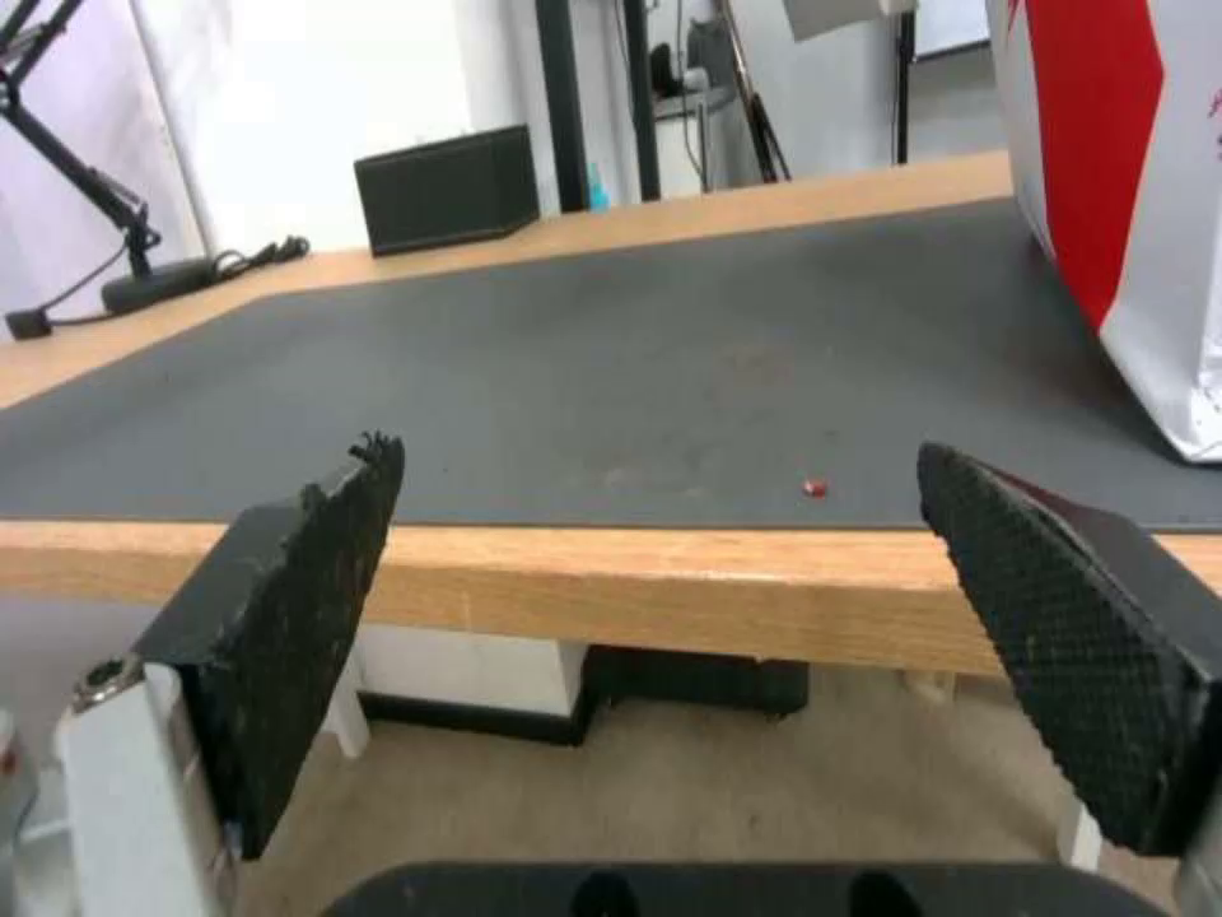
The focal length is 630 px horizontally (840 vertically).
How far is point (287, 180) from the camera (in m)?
1.01
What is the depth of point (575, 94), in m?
1.02
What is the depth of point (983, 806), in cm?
98.1
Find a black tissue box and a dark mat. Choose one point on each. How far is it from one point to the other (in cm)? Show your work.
Black tissue box: pixel (446, 190), depth: about 80.2 cm
Dark mat: pixel (612, 345), depth: about 39.8 cm
Difference across the image: about 29.6 cm
Depth difference = 80.2 - 39.8 = 40.4 cm
Total distance = sqrt(difference across the image^2 + depth difference^2) = sqrt(29.6^2 + 40.4^2) = 50.1 cm
